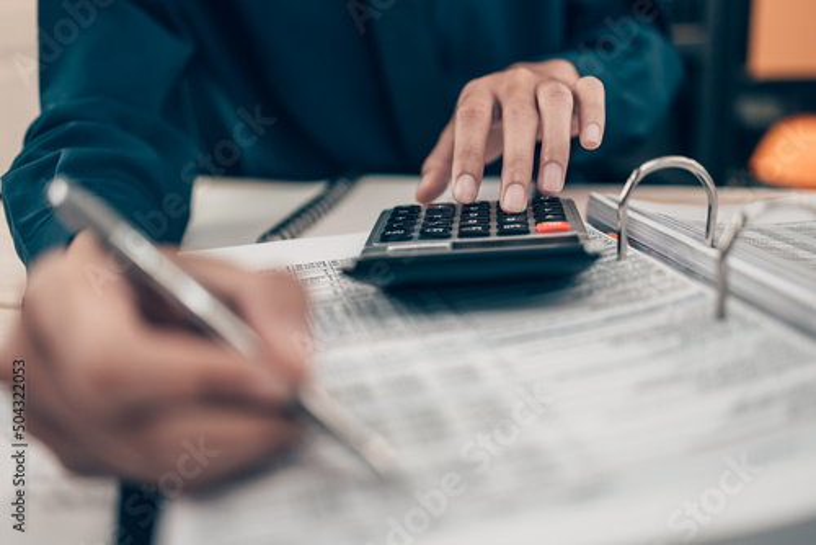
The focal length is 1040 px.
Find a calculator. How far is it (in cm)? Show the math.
Position in the image: (475, 245)
Edge pixels: (345, 271), (586, 235)
Span in pixels = √((586 - 345)² + (271 - 235)²) = 244 px
Actual span ≈ 13.5 cm
Distance = focal length · actual span / span in pixels = 1040 · 13.5 / 244 = 57.5 cm
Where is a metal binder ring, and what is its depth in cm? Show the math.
Position in the image: (651, 170)
Edge pixels: (617, 216), (710, 177)
Span in pixels = √((710 - 617)² + (216 - 177)²) = 101 px
Actual span ≈ 5.9 cm
Distance = focal length · actual span / span in pixels = 1040 · 5.9 / 101 = 60.8 cm
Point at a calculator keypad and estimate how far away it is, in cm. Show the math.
Position in the image: (474, 221)
Edge pixels: (385, 225), (565, 216)
Span in pixels = √((565 - 385)² + (225 - 216)²) = 180 px
Actual span ≈ 11.1 cm
Distance = focal length · actual span / span in pixels = 1040 · 11.1 / 180 = 64.1 cm
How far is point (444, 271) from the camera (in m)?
0.556
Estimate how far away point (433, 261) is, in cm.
55.4
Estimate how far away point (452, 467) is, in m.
0.419
